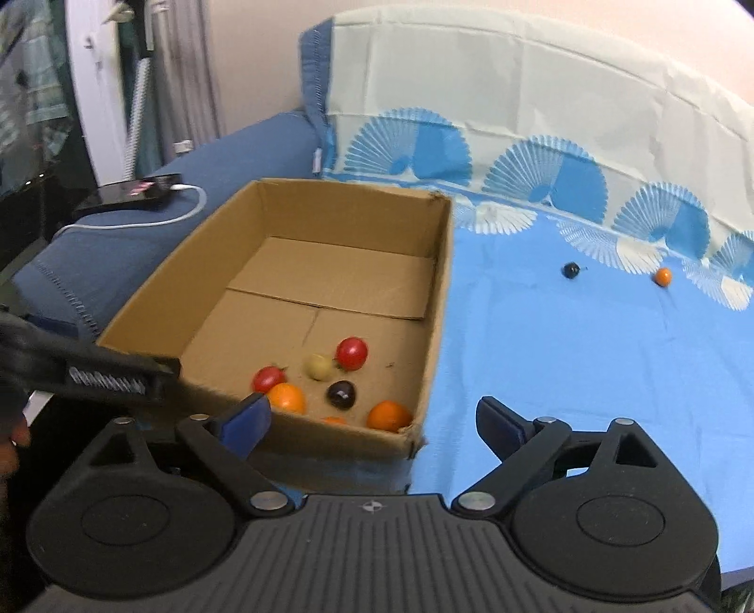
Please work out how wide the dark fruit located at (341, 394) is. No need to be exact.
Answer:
0.03 m
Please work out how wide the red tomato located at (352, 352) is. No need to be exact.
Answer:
0.03 m
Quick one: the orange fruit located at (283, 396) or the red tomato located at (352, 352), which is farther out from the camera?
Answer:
The red tomato
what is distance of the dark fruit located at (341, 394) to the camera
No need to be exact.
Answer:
0.31 m
